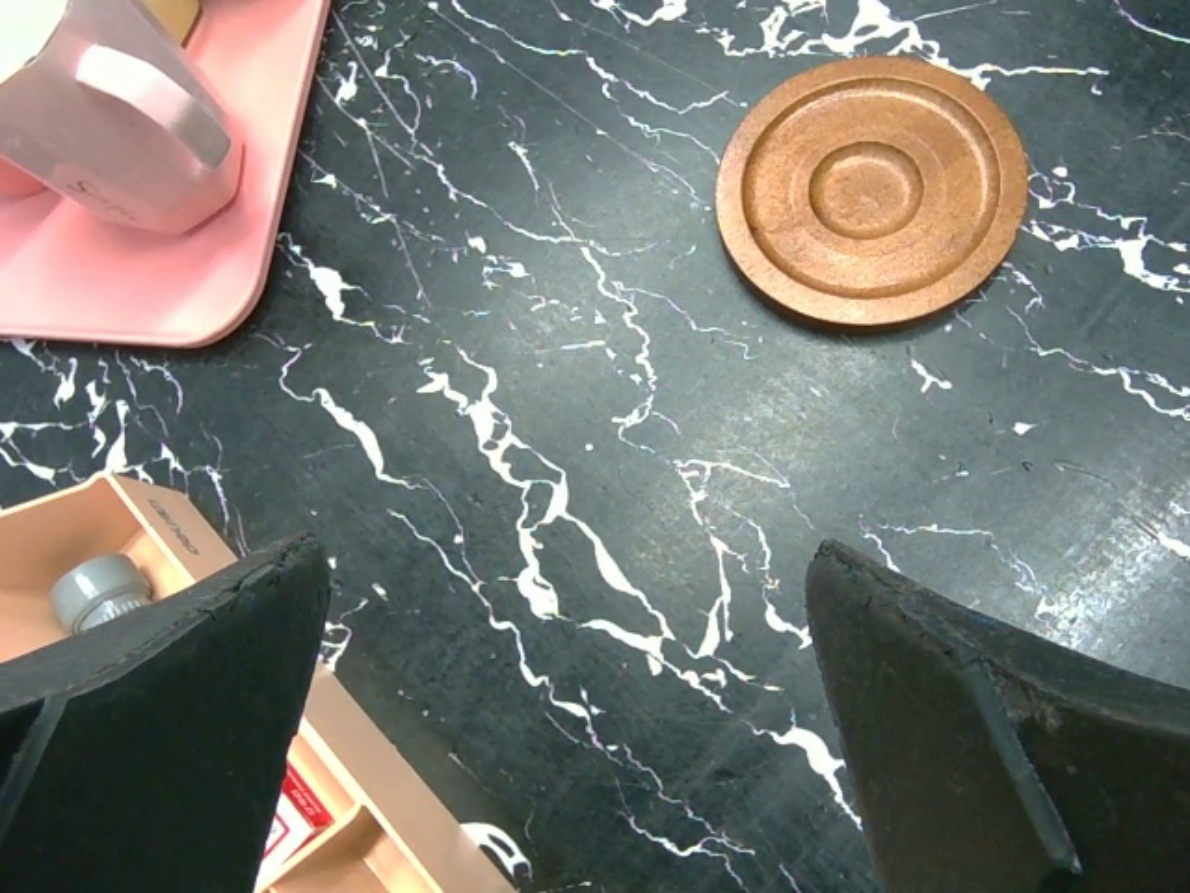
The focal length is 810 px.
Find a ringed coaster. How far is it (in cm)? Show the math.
Location: (872, 175)
Edge pixels: (718, 190), (1027, 190)
Size in pixels = 1027 - 718 = 309 px
Real size ≈ 10.8 cm
Depth = focal length * real size / size in pixels = 810 * 10.8 / 309 = 28.3 cm
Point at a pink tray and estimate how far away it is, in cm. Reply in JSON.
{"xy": [13, 268], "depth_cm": 38.8}
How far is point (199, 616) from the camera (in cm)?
9.9
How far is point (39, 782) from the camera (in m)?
0.068
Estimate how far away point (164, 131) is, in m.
0.273
